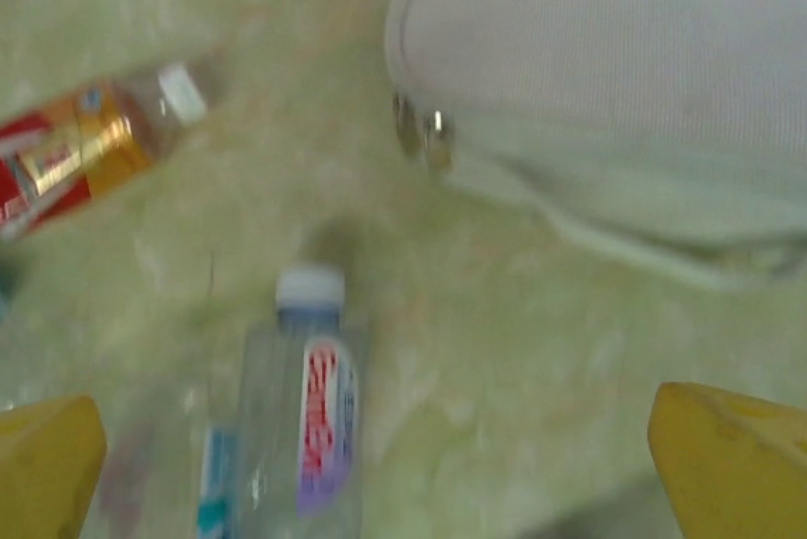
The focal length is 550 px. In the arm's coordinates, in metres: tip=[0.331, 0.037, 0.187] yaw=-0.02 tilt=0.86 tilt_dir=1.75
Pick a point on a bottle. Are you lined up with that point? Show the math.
Bottle: at (296, 491)
Going straight down, the gripper lands at: (462, 429)
Gap right in the picture ≈ -0.059 m
Gap up in the picture ≈ -0.021 m
Picture right, in the arm's axes = (cos(yaw), sin(yaw)) = (cos(-0.02), sin(-0.02)) = (1.000, -0.020)
Picture up, in the arm's axes = (-sin(yaw), cos(yaw)) = (0.020, 1.000)
Move = gap right × picture right + gap up × picture up = -0.059 × (1.000, -0.020) + (-0.021) × (0.020, 1.000) = (-0.059, -0.020) m
Goal = tip + move = (0.331, 0.037) + (-0.059, -0.020) = (0.272, 0.017) m
Distance to move = √((-0.059)² + (-0.020)²) = 0.062 m
Lined up (within 0.02 m)? 0.062 ≥ 0.02, so no
